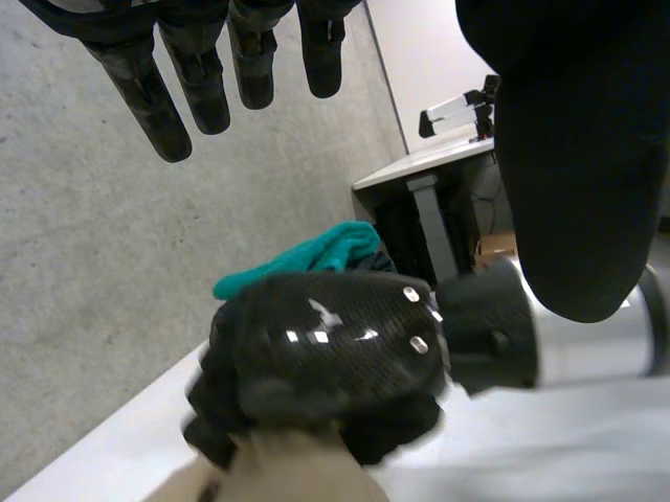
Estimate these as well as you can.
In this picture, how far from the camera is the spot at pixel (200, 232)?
90.6 centimetres.
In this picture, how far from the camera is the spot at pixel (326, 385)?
16.2 centimetres.
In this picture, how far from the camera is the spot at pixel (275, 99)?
131.4 centimetres.
